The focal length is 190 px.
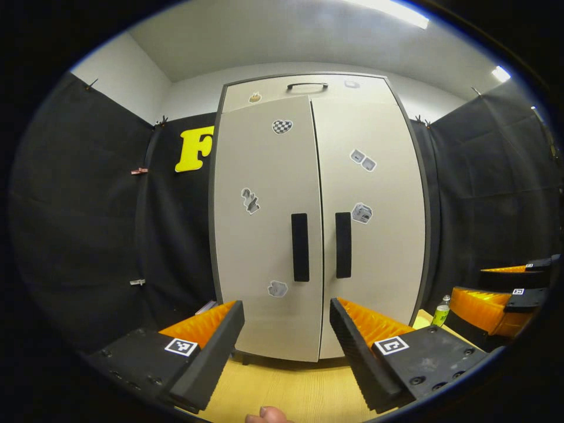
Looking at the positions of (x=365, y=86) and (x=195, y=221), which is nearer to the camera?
(x=365, y=86)

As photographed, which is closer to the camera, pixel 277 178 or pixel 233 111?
pixel 277 178

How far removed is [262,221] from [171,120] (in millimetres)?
1283

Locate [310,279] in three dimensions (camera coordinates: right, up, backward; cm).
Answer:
(5.7, -15.7, -35.3)

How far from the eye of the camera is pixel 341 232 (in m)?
0.339

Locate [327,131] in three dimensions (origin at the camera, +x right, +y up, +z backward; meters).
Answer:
(0.097, 0.197, -0.364)

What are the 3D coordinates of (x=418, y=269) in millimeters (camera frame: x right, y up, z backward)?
(298, -145, -311)

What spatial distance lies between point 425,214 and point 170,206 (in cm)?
116.6

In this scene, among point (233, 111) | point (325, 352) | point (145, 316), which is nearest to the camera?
point (325, 352)

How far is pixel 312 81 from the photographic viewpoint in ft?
1.394

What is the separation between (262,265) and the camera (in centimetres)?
38.1

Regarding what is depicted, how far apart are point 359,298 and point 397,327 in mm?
304

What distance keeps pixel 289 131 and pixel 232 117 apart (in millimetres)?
187

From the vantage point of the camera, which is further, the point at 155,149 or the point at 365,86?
the point at 155,149

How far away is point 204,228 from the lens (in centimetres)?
100.2

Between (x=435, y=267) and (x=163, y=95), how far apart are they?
2604mm

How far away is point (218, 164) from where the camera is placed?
436 mm

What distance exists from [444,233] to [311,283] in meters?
1.096

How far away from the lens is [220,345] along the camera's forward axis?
0.241 ft

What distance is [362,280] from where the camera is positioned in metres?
0.333

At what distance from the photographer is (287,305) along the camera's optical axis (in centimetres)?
36.4

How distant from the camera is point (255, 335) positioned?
384 mm

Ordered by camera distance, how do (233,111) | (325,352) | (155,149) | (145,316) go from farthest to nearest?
1. (155,149)
2. (145,316)
3. (233,111)
4. (325,352)
